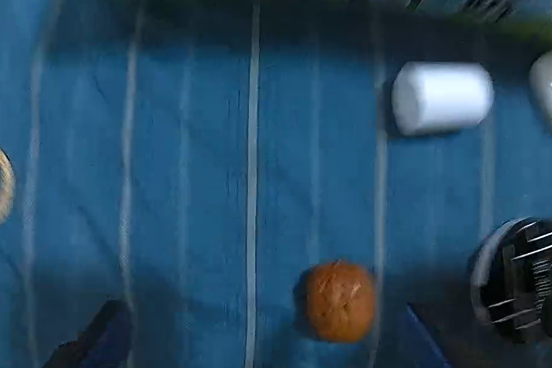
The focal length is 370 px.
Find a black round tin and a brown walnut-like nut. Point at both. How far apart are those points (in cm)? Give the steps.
Black round tin: pixel (523, 280), depth: about 15.4 cm
Brown walnut-like nut: pixel (340, 301), depth: about 15.8 cm
Difference across the image: about 10.0 cm
Depth difference = 15.8 - 15.4 = 0.4 cm
Distance = sqrt(difference across the image^2 + depth difference^2) = sqrt(10.0^2 + 0.4^2) = 10.0 cm
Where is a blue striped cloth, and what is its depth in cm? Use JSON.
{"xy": [171, 152], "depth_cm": 17.8}
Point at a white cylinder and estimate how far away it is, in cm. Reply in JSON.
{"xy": [442, 97], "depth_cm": 15.2}
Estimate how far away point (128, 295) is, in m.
0.178
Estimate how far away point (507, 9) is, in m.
0.143
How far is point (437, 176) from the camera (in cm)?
17.7
